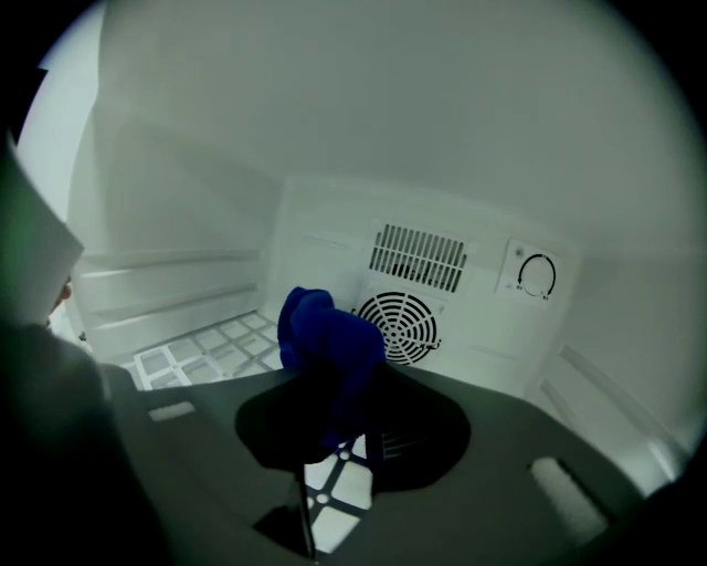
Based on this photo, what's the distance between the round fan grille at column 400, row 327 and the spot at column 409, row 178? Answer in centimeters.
13.7 centimetres
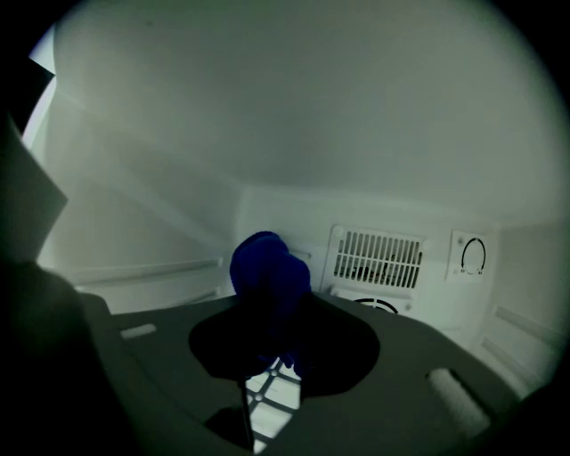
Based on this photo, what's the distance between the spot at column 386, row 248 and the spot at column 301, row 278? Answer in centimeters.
8.8 centimetres
